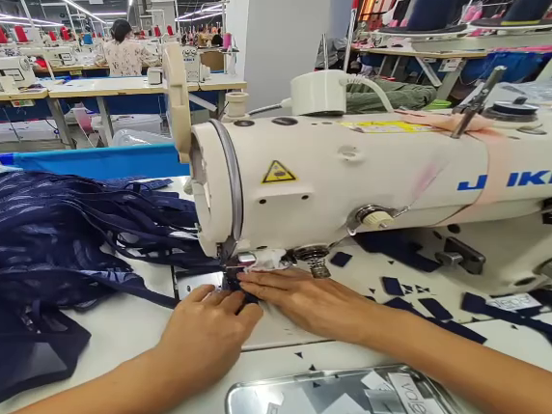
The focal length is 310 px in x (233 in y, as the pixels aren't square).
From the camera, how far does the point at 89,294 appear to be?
11.25 inches

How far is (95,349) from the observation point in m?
0.263

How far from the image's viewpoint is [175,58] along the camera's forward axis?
19.6cm

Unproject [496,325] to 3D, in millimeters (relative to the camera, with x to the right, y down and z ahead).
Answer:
(206, 153, 379)

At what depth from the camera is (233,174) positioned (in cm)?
18.0

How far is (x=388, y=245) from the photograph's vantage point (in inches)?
18.14

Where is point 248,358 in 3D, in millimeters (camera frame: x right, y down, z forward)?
(-27, 181, 285)

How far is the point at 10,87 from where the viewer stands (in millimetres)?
1362

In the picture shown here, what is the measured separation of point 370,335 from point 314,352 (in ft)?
0.185

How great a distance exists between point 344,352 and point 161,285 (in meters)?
0.199

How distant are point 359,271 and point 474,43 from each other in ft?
1.565

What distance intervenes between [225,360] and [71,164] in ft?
2.337

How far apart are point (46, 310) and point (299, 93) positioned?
373mm

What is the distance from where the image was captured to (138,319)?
308mm

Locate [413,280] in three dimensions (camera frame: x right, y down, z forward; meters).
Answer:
(0.149, 0.111, 0.416)

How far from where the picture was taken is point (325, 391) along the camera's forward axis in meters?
0.277

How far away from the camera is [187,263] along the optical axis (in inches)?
14.51
